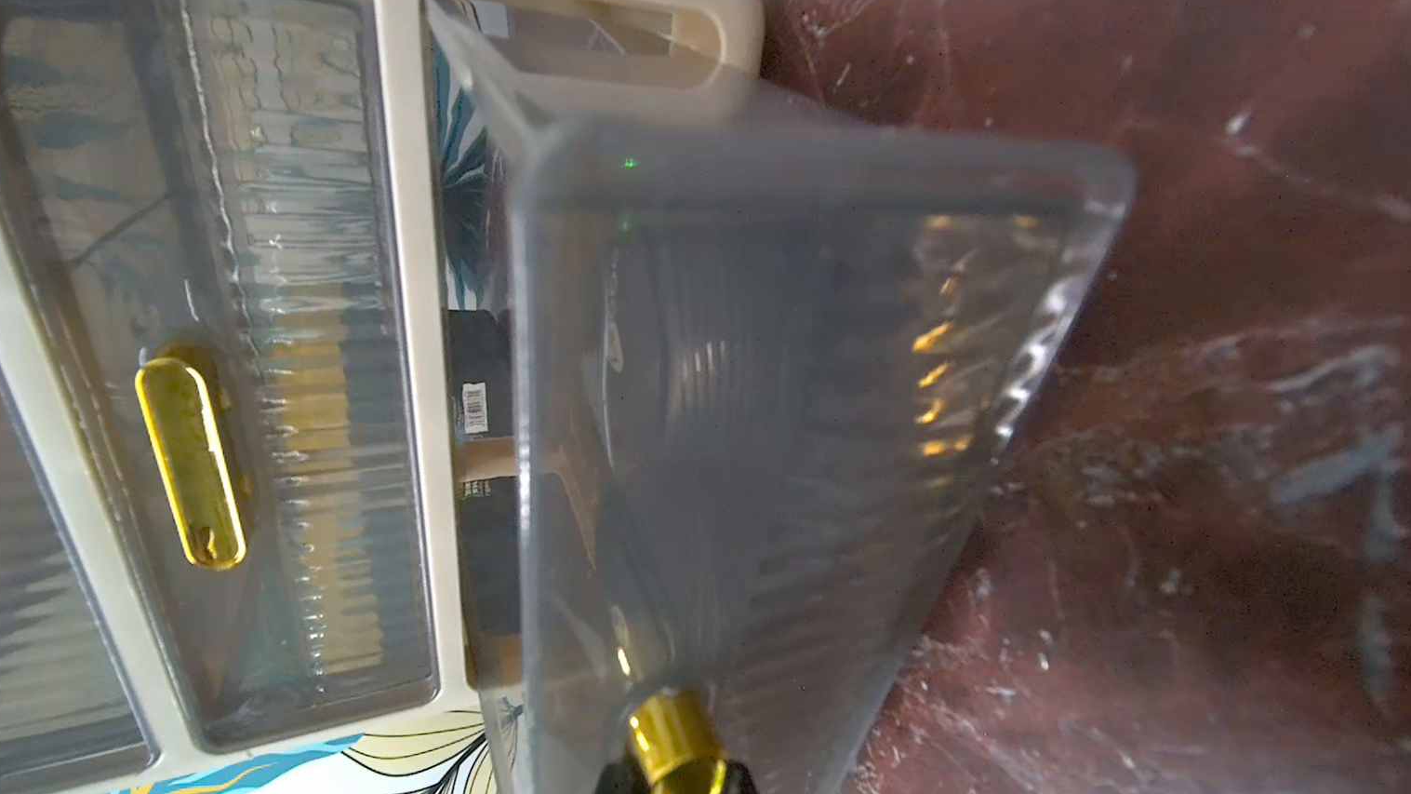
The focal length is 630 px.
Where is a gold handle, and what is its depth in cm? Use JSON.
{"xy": [174, 384], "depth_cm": 14.4}
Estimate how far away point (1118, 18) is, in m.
0.088
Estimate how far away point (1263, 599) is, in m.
0.080
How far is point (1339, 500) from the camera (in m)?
0.072
